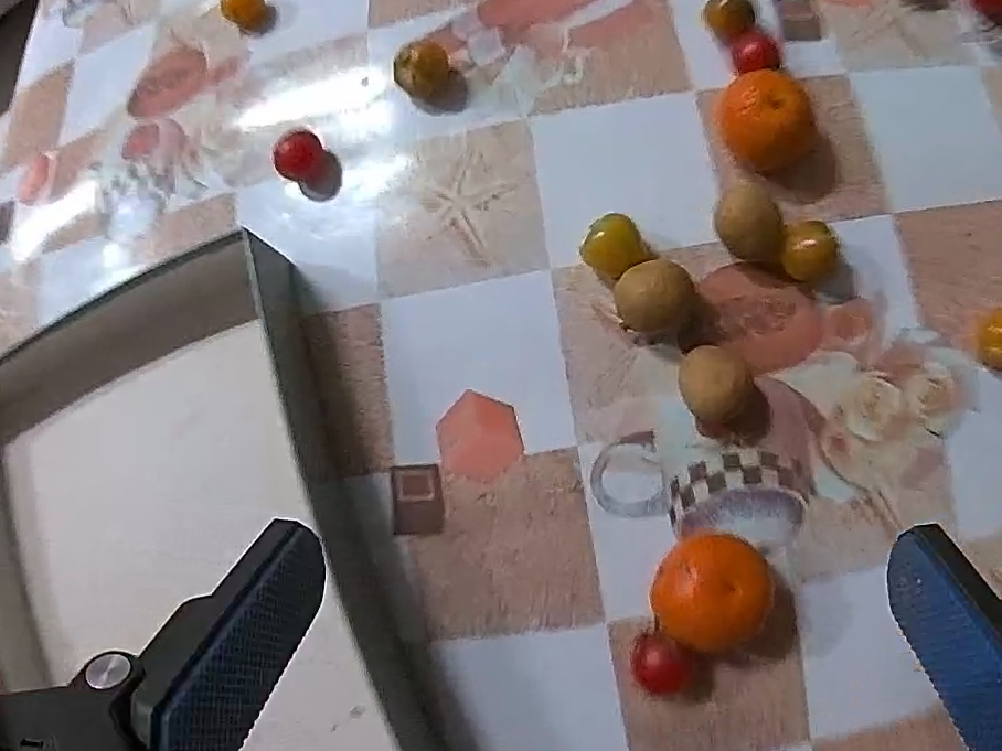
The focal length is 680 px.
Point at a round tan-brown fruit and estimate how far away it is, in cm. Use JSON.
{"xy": [653, 297], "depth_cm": 21.8}
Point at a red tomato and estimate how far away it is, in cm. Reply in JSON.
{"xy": [660, 660], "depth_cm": 20.0}
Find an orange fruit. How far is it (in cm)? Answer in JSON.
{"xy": [709, 586], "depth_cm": 19.1}
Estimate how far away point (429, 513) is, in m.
0.230
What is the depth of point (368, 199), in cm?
25.5
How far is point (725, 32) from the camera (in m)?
0.248
